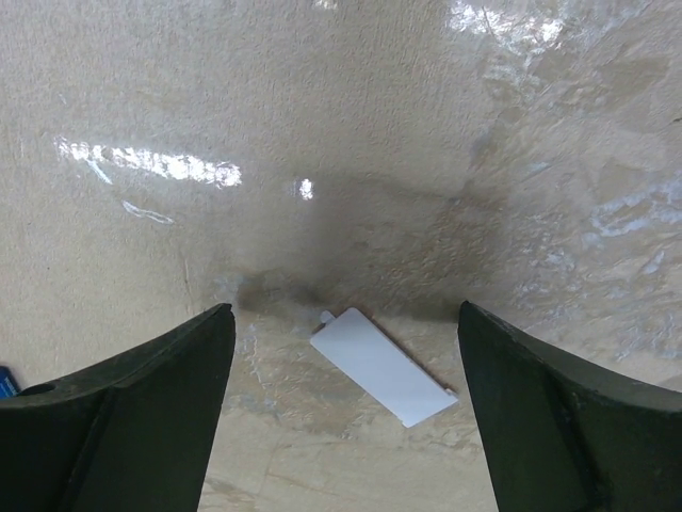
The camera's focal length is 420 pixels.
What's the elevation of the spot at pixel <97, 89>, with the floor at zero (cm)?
Approximately 0.0 centimeters.

